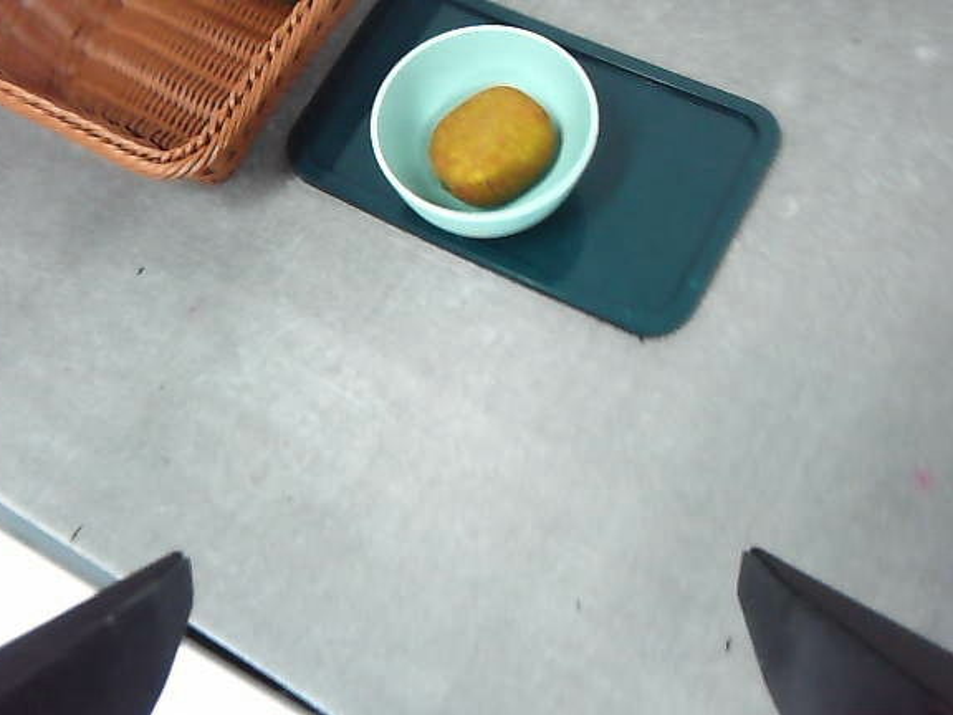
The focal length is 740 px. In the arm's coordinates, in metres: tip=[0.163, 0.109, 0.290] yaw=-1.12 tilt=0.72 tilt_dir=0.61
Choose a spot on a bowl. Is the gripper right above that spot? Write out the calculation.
Bowl: at (407, 148)
Where the gripper would land: (532, 634)
Gap right in the picture ≈ -0.063 m
Gap up in the picture ≈ 0.259 m
Picture right, in the arm's axes = (cos(yaw), sin(yaw)) = (cos(-1.12), sin(-1.12)) = (0.436, -0.900)
Picture up, in the arm's axes = (-sin(yaw), cos(yaw)) = (0.900, 0.436)
Move = gap right × picture right + gap up × picture up = -0.063 × (0.436, -0.900) + 0.259 × (0.900, 0.436) = (0.206, 0.170) m
Target = tip + move = (0.163, 0.109) + (0.206, 0.170) = (0.369, 0.279) m
Length of the move = √(0.206² + 0.170²) = 0.267 m
Lined up (within 0.02 m)? 0.267 ≥ 0.02, so no
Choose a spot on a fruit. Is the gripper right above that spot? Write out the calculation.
Fruit: at (495, 144)
Where the gripper would land: (532, 634)
Gap right in the picture ≈ -0.013 m
Gap up in the picture ≈ 0.250 m
Picture right, in the arm's axes = (cos(yaw), sin(yaw)) = (cos(-1.12), sin(-1.12)) = (0.436, -0.900)
Picture up, in the arm's axes = (-sin(yaw), cos(yaw)) = (0.900, 0.436)
Move = gap right × picture right + gap up × picture up = -0.013 × (0.436, -0.900) + 0.250 × (0.900, 0.436) = (0.219, 0.121) m
Target = tip + move = (0.163, 0.109) + (0.219, 0.121) = (0.382, 0.230) m
Length of the move = √(0.219² + 0.121²) = 0.250 m
Lined up (within 0.02 m)? 0.250 ≥ 0.02, so no
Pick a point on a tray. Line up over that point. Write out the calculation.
Tray: at (669, 215)
Where the gripper would land: (532, 634)
Gap right in the picture ≈ 0.084 m
Gap up in the picture ≈ 0.231 m
Picture right, in the arm's axes = (cos(yaw), sin(yaw)) = (cos(-1.12), sin(-1.12)) = (0.436, -0.900)
Picture up, in the arm's axes = (-sin(yaw), cos(yaw)) = (0.900, 0.436)
Move = gap right × picture right + gap up × picture up = 0.084 × (0.436, -0.900) + 0.231 × (0.900, 0.436) = (0.245, 0.025) m
Target = tip + move = (0.163, 0.109) + (0.245, 0.025) = (0.408, 0.134) m
Length of the move = √(0.245² + 0.025²) = 0.246 m
Lined up already (within 0.02 m)? 0.246 ≥ 0.02, so no
